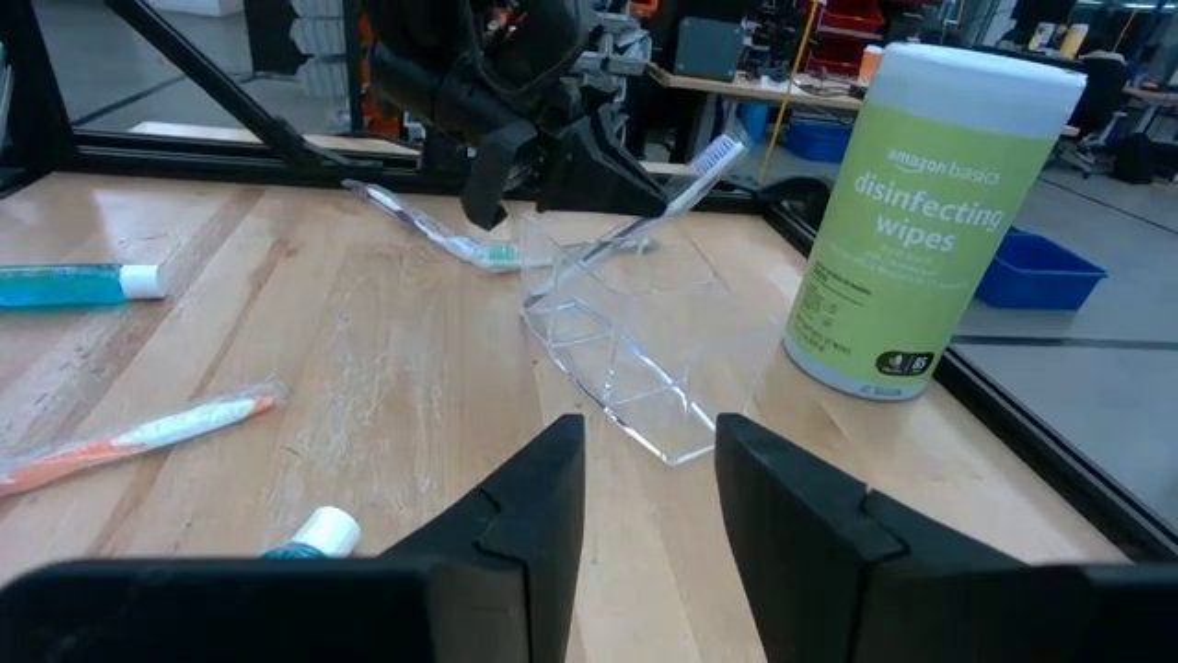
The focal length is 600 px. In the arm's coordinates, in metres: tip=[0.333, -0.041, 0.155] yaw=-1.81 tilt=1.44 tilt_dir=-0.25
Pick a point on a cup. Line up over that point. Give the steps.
Cup: pixel (617, 360)
Where the gripper would land: below the picture
Gap right in the picture ~ 0.023 m
Gap up in the picture ~ 0.264 m
Picture right, in the arm's axes = (cos(yaw), sin(yaw)) = (cos(-1.81), sin(-1.81)) = (-0.237, -0.972)
Picture up, in the arm's axes = (-sin(yaw), cos(yaw)) = (0.972, -0.237)
Move = gap right * picture right + gap up * picture up = 0.023 * (-0.237, -0.972) + 0.264 * (0.972, -0.237) = (0.251, -0.085) m
Target = tip + move = (0.333, -0.041) + (0.251, -0.085) = (0.584, -0.126) m
Distance to move = sqrt(0.251**2 + (-0.085)**2) = 0.265 m
Lined up before moving (within 0.02 m)? 0.265 >= 0.02, so no
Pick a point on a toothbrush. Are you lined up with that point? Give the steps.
Toothbrush: pixel (698, 186)
Where the gripper would land: below the picture
Gap right in the picture ~ 0.056 m
Gap up in the picture ~ 0.273 m
Picture right, in the arm's axes = (cos(yaw), sin(yaw)) = (cos(-1.81), sin(-1.81)) = (-0.237, -0.972)
Picture up, in the arm's axes = (-sin(yaw), cos(yaw)) = (0.972, -0.237)
Move = gap right * picture right + gap up * picture up = 0.056 * (-0.237, -0.972) + 0.273 * (0.972, -0.237) = (0.252, -0.119) m
Target = tip + move = (0.333, -0.041) + (0.252, -0.119) = (0.585, -0.160) m
Distance to move = sqrt(0.252**2 + (-0.119)**2) = 0.279 m
Lined up (within 0.02 m)? 0.279 >= 0.02, so no
